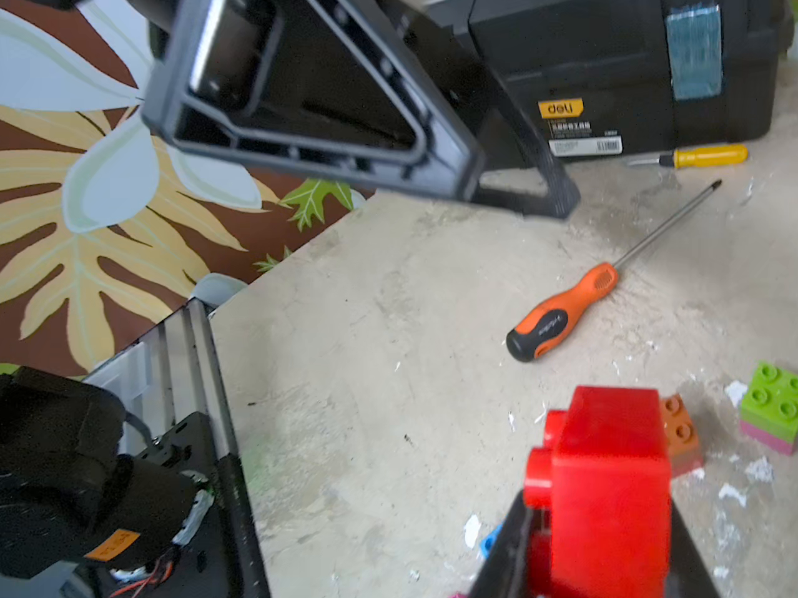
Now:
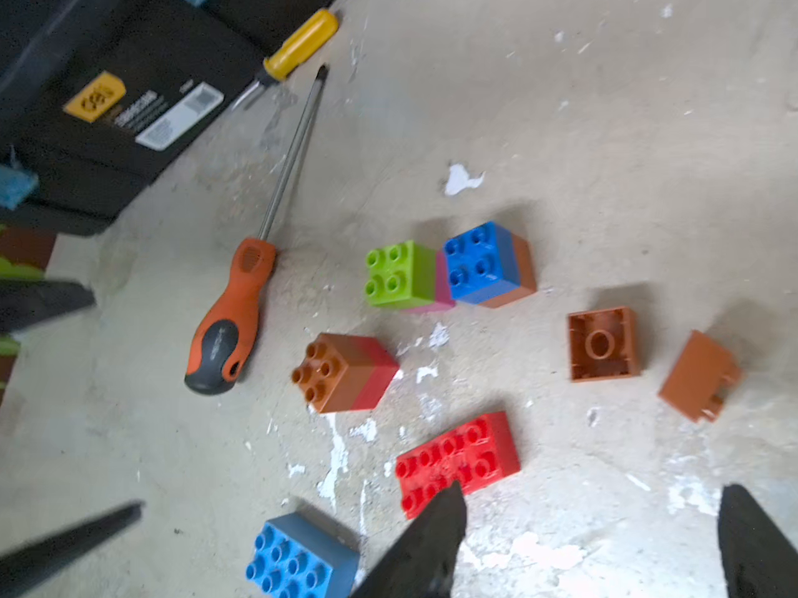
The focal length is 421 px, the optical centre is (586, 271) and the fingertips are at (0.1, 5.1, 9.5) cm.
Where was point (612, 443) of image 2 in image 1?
out of view
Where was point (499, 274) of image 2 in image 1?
out of view
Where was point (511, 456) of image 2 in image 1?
out of view
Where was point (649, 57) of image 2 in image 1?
out of view
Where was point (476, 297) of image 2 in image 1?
out of view
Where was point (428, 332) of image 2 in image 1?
[749, 457]
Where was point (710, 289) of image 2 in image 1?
out of view
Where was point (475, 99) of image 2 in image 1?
out of view
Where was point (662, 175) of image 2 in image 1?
out of view
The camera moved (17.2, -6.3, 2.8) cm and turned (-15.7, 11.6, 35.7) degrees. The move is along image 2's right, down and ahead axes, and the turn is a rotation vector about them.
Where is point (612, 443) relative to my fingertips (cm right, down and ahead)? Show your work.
Same point in image 1: out of view, so can't triangulate
Depth ≈ 21.4 cm
Right of the camera ≈ 1.3 cm
Down from the camera ≈ 8.2 cm
From the fingertips = (right, down, depth) - fingertips = (1.3, 8.2, 21.4) - (0.1, 5.1, 9.5) = (1.2, 3.1, 11.9) cm
Between the fingers? no
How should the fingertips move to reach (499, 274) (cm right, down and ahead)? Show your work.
Same point in image 1: out of view, so can't triangulate
Depth ≈ 21.4 cm
Right of the camera = (x - centre x) * depth / focal length = (499 - 586) * 21.4 / 421 = -4.4 cm
Down from the camera = (y - centre y) * depth / focal length = (274 - 271) * 21.4 / 421 = 0.2 cm
From the fingertips = (right, down, depth) - fingertips = (-4.4, 0.2, 21.4) - (0.1, 5.1, 9.5) = (-4.5, -4.9, 11.9) cm
Between the fingers? no
